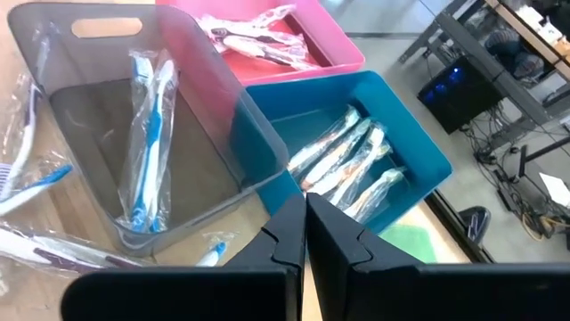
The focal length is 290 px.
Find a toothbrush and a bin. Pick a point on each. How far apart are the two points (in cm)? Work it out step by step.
Toothbrush: pixel (143, 212), depth ~ 20.9 cm
Bin: pixel (228, 151), depth ~ 31.0 cm
Gap across the image ~ 6.3 cm
Depth gap = 31.0 - 20.9 = 10.1 cm
Total distance = sqrt(gap across the image**2 + depth gap**2) = sqrt(6.3**2 + 10.1**2) = 11.9 cm
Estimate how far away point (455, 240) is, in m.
0.412
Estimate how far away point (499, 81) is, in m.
2.257
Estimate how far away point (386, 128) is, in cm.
43.5
